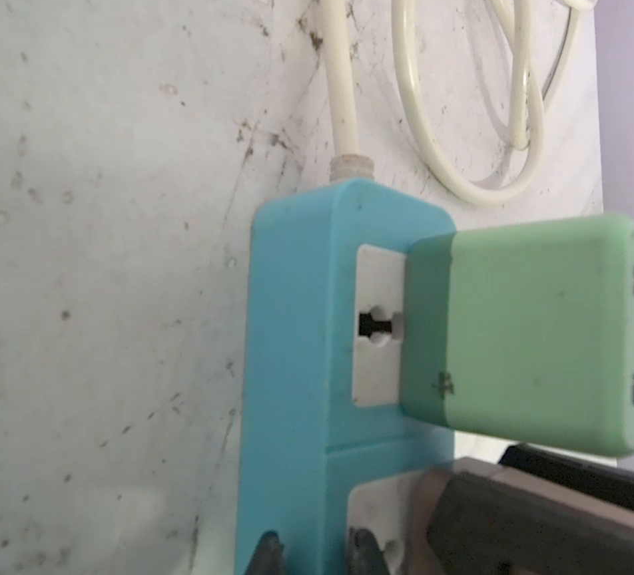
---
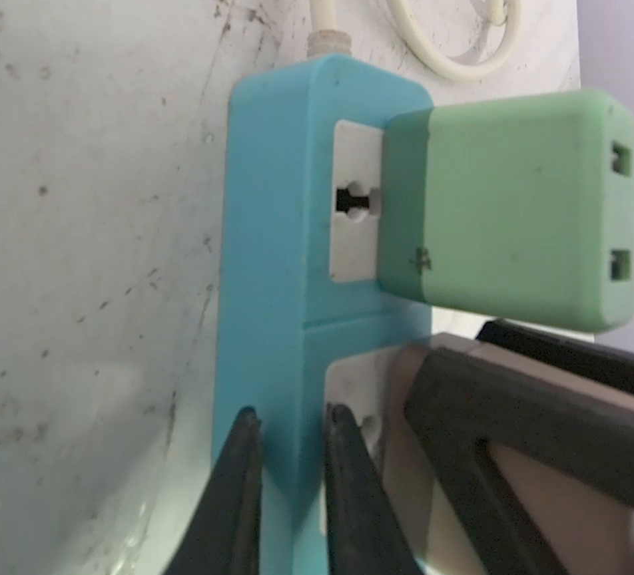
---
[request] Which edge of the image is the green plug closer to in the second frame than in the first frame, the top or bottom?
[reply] top
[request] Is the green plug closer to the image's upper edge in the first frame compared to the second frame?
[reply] no
